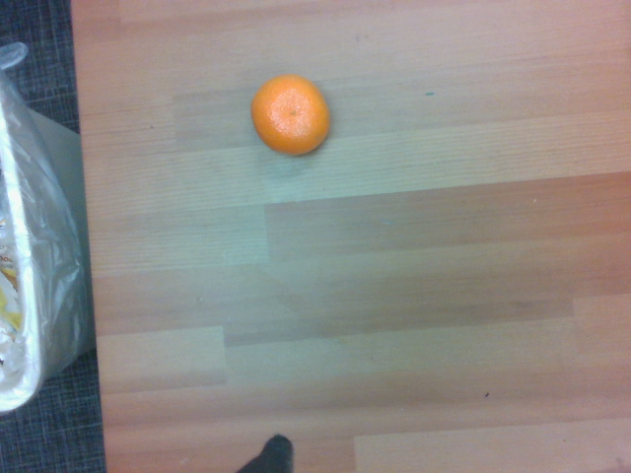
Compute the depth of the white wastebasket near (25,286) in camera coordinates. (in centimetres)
41.2cm.
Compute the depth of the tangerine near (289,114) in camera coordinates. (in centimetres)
40.8cm.
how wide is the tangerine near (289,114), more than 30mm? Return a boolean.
True
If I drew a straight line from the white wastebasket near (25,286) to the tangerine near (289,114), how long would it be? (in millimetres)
215mm.
